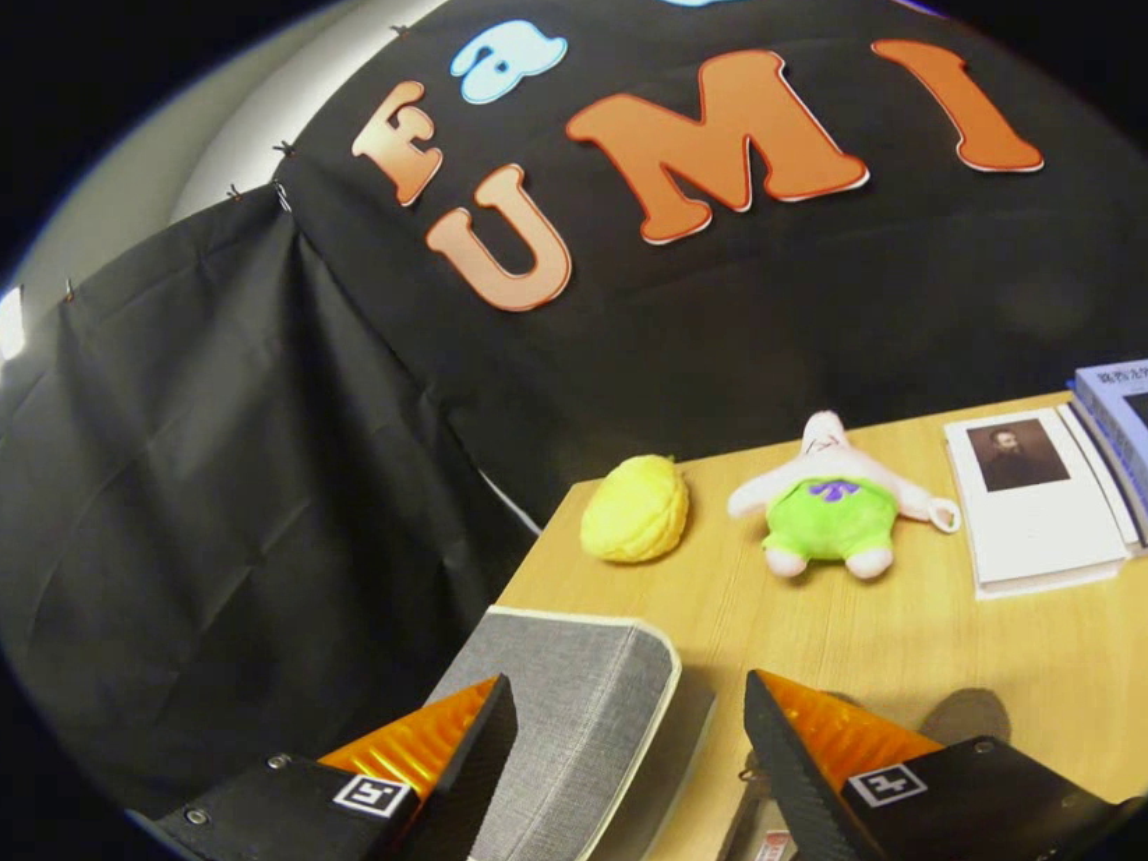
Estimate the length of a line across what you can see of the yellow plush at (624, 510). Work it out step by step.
Actual span ≈ 14.8 cm
Edges: (585, 510), (689, 510)
Span in pixels = 689 - 585 = 104 px
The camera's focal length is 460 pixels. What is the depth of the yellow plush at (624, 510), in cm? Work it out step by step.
Depth = focal length × actual span / span in pixels = 460 × 14.8 / 104 = 65.5 cm
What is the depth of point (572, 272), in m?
0.715
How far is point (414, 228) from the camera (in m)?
0.749
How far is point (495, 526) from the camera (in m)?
1.169
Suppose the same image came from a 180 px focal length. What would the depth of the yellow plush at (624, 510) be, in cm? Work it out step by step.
Depth = focal length × actual span / span in pixels = 180 × 14.8 / 104 = 25.6 cm
